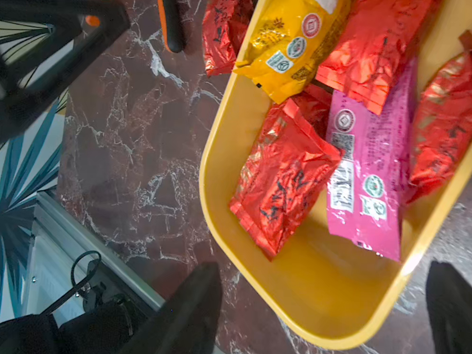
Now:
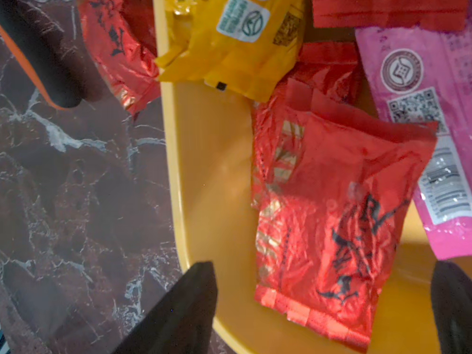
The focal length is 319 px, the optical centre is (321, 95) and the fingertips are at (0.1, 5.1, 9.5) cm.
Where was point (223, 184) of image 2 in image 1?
[238, 137]
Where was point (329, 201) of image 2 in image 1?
[282, 163]
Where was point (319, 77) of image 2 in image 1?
[310, 104]
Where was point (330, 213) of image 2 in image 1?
[280, 169]
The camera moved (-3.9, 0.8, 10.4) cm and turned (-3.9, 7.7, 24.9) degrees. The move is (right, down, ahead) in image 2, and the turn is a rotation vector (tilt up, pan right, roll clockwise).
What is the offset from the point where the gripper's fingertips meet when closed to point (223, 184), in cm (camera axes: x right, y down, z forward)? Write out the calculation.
Match in image 1: (238, 137)
Lens distortion: small
Without the rotation = (238, 137) rotated by (3.9, -7.7, -24.9) degrees = (215, 158)
Disparity in y = 158 − 184 = -26 px
Pixels from centre = 158 − 95 = 63 px
Depth = (focal length × move down − pixels from centre × move ahead) ÷ disparity = (319 × 0.8 − 63 × 10.4) ÷ (-26) = (255.2 − 655.2) ÷ (-26) = -400 ÷ (-26) = 15.4 cm
Right of the camera ≈ -4.7 cm
Down from the camera ≈ 4.0 cm
From the fingertips = (right, down, depth) − fingertips = (-4.7, 4.0, 15.4) − (0.1, 5.1, 9.5) = (-4.8, -1.1, 5.9) cm
If I closed now, would that point be between the fingertips? no
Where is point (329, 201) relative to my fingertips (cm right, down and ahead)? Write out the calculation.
Match in image 1: (282, 163)
Lens distortion: small
Without the rotation = (282, 163) rotated by (3.9, -7.7, -24.9) degrees = (268, 162)
Disparity in x = 268 − 329 = -61 px
Pixels from centre = 268 − 321 = -53 px
Depth = (focal length × move right − pixels from centre × move ahead) ÷ disparity = (319 × (-3.9) − (-53) × 10.4) ÷ (-61) = (-1244.1 − (-551.2)) ÷ (-61) = -692.9 ÷ (-61) = 11.4 cm
Right of the camera ≈ 0.3 cm
Down from the camera ≈ 3.5 cm
From the fingertips = (right, down, depth) − fingertips = (0.3, 3.5, 11.4) − (0.1, 5.1, 9.5) = (0.2, -1.6, 1.9) cm
If I closed now, would that point be between the fingertips? no
